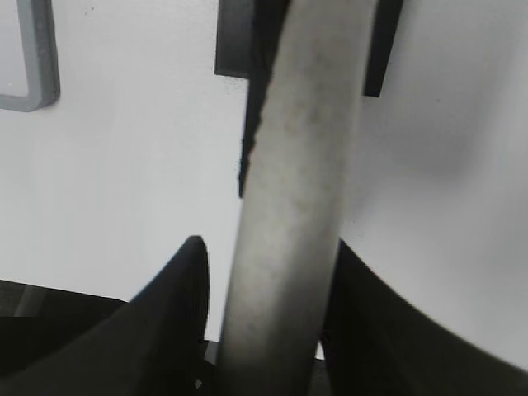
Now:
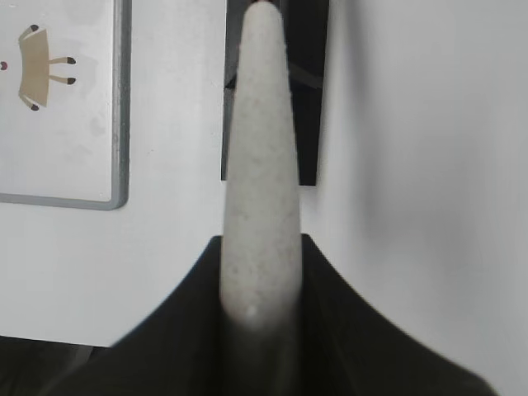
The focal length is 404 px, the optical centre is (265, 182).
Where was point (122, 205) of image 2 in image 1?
[50, 104]
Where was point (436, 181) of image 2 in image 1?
out of view
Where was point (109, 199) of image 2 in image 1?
[25, 93]
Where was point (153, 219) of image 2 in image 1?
[103, 130]
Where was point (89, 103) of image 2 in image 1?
out of view
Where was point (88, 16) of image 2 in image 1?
out of view
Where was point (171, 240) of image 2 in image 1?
[135, 164]
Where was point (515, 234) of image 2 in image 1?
out of view
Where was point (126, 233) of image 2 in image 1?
[64, 149]
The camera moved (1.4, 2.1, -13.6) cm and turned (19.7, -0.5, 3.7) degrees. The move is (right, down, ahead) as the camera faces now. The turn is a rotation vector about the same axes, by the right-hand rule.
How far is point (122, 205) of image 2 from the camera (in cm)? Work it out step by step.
Same point in image 1: (50, 104)
Lens distortion: small
Without the rotation = (50, 104) rotated by (-19.7, 0.5, -3.7) degrees = (55, 258)
Parallax in x = 55 − 122 = -67 px
Pixels from centre = 55 − 265 = -210 px
Depth = (focal length × move right − pixels from centre × move ahead) ÷ parallax = (404 × 1.4 − (-210) × (-13.6)) ÷ (-67) = (565.6 − 2856) ÷ (-67) = -2290.4 ÷ (-67) = 34.2 cm
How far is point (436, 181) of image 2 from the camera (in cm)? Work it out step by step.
Same point in image 1: out of view, so can't triangulate
Depth ≈ 32.5 cm
